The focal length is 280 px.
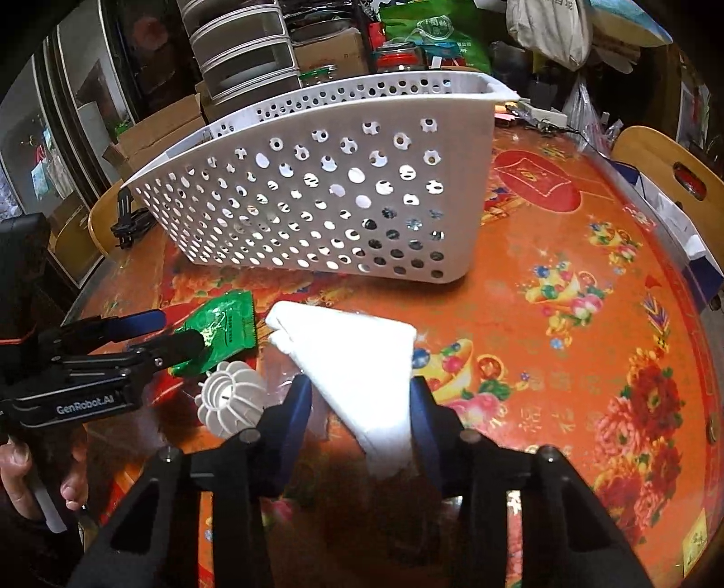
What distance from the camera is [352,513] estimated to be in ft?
0.356

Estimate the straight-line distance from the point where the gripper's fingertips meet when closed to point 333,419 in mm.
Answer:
29

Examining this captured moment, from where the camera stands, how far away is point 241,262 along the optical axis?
0.709ft

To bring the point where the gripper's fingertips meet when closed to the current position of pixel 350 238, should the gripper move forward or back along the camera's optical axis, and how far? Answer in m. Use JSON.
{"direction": "forward", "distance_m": 0.025}

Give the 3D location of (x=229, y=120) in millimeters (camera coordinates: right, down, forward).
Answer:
(-163, -240, 261)

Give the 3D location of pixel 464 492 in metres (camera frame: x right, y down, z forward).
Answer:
(0.029, 0.050, 0.060)

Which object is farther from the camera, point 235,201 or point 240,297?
point 240,297

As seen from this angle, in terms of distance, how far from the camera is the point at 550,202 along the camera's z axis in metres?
0.222

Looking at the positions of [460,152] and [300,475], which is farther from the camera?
[300,475]

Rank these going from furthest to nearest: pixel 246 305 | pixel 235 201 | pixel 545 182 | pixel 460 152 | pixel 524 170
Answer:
pixel 524 170, pixel 545 182, pixel 246 305, pixel 235 201, pixel 460 152

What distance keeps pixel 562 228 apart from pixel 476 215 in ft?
0.475

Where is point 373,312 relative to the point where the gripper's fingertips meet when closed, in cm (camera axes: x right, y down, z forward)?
(0.8, -3.5, 5.1)

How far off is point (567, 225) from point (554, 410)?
7.17 inches

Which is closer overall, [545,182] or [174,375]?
[174,375]

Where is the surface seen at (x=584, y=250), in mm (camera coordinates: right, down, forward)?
(193, -51, 176)

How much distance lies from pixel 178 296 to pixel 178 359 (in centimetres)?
13.2

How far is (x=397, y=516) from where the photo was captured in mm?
104

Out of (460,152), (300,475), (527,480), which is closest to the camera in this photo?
(527,480)

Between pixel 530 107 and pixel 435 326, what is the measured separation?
1.971 ft

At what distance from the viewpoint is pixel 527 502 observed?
5.7 centimetres

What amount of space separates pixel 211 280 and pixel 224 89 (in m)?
0.587

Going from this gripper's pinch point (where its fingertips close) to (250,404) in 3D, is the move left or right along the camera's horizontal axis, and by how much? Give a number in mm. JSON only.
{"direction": "left", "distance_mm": 54}

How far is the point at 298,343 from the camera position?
12.9 centimetres

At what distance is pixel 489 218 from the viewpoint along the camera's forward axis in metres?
0.218

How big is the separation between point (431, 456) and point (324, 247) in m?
0.136

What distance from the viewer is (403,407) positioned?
0.378ft

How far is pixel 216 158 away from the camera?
0.120 metres
